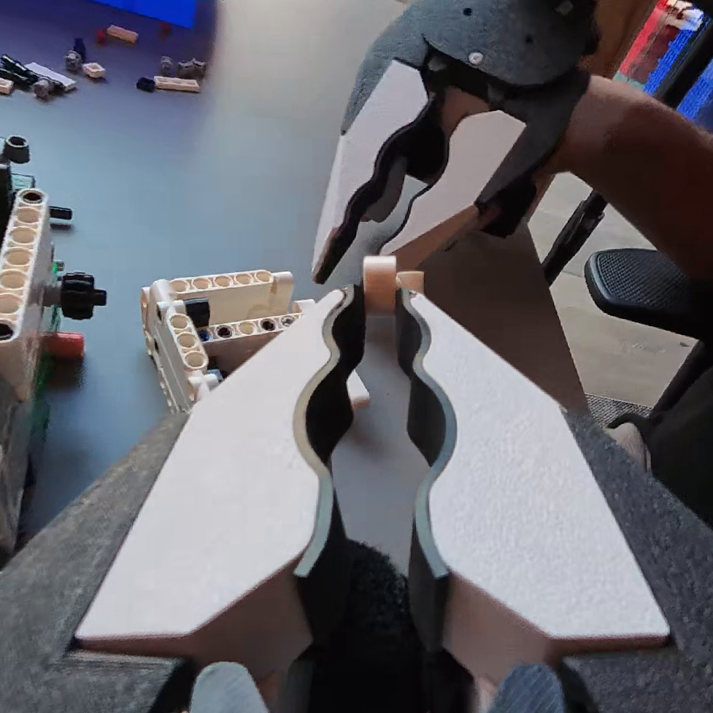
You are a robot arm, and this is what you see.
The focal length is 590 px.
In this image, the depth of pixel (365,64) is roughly 26.2 centimetres.
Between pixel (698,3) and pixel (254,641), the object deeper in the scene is pixel (698,3).
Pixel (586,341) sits 157.5 centimetres from the camera.
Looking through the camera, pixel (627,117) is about 31.4 centimetres away.
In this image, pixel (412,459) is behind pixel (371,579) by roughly 3.9 centimetres.
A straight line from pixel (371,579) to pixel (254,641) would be 12.2 centimetres long.
